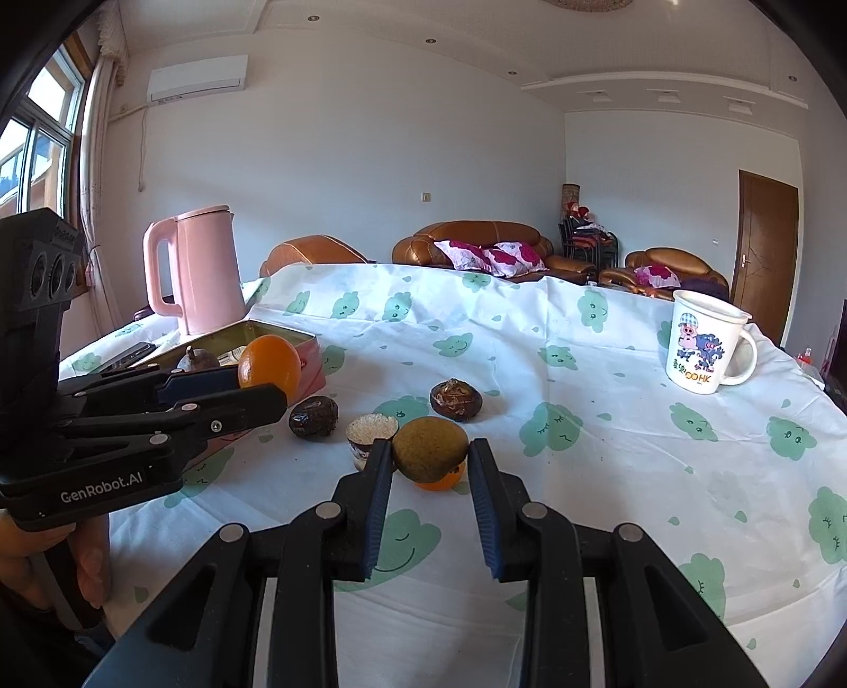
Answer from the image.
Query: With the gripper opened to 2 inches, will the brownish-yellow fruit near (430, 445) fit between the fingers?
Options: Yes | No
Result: Yes
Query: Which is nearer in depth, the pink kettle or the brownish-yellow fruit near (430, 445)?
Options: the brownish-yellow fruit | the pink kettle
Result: the brownish-yellow fruit
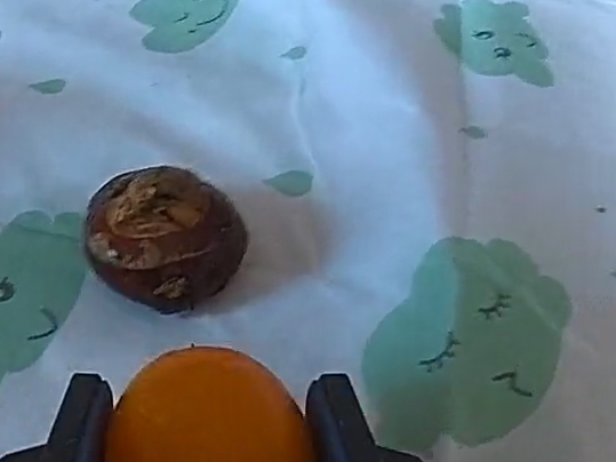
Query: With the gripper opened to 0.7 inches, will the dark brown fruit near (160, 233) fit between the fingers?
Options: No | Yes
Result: No
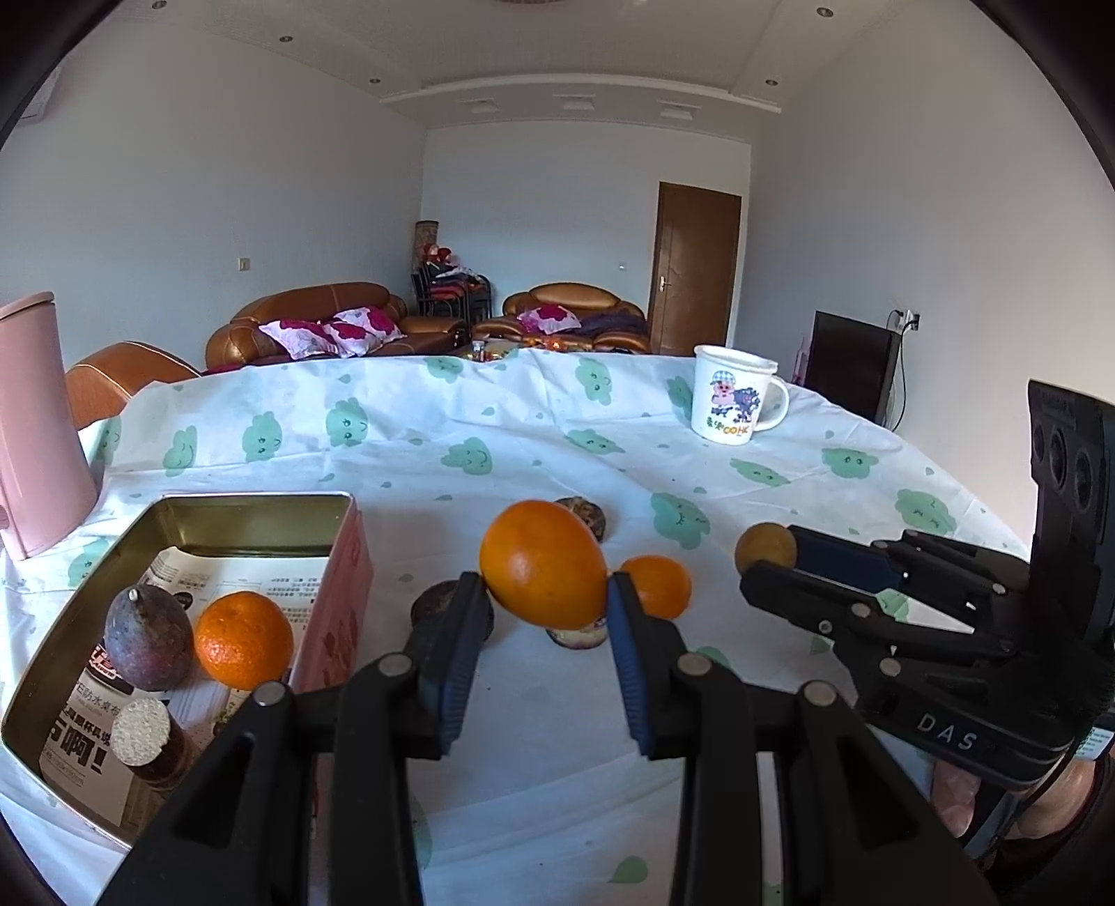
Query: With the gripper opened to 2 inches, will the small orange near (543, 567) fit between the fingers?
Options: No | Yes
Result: Yes
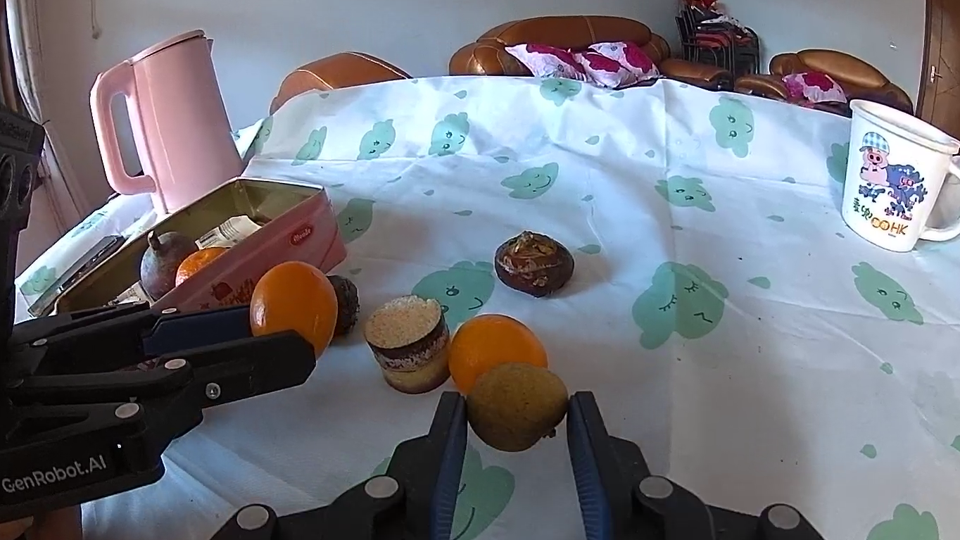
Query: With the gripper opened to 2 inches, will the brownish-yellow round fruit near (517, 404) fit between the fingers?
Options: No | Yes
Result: Yes
